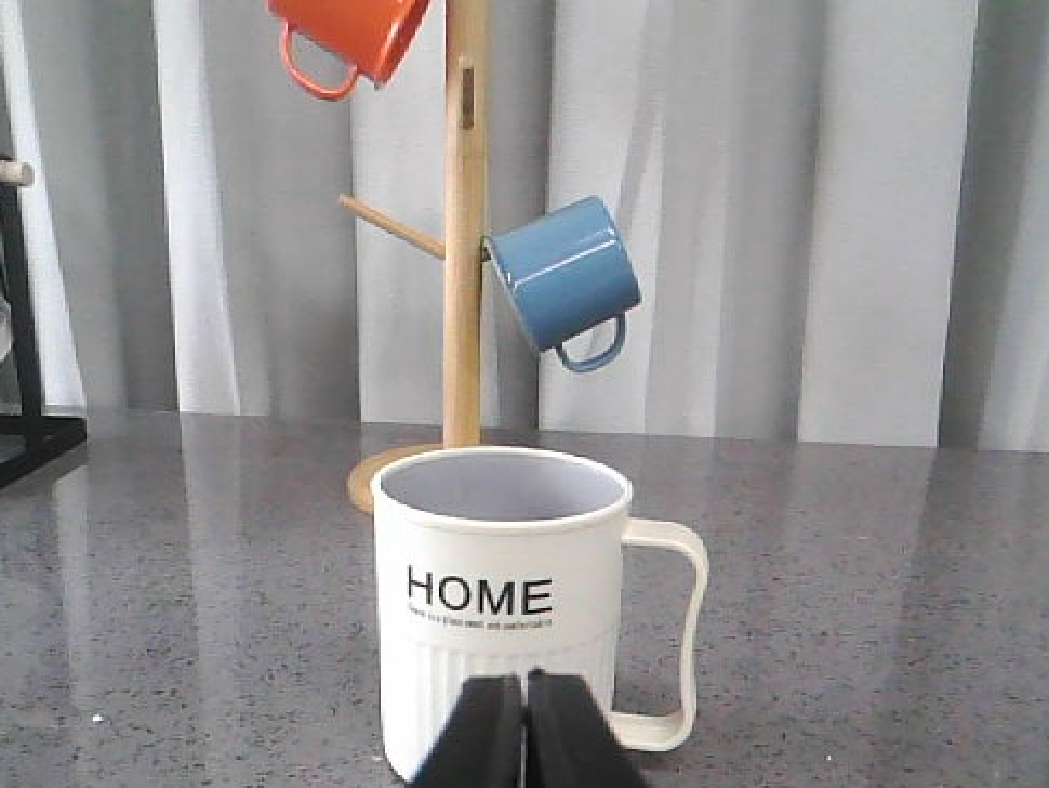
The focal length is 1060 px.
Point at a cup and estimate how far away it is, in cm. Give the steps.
Position in the image: (563, 269)
Edges: (517, 313), (629, 267)
Size in pixels = √((629 - 517)² + (313 - 267)²) = 121 px
True size ≈ 6.6 cm
Distance = focal length · true size / size in pixels = 1060 · 6.6 / 121 = 57.8 cm
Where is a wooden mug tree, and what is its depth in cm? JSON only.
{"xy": [472, 55], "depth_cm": 53.9}
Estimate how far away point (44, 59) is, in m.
0.73
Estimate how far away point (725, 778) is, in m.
0.35
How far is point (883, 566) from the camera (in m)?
0.54
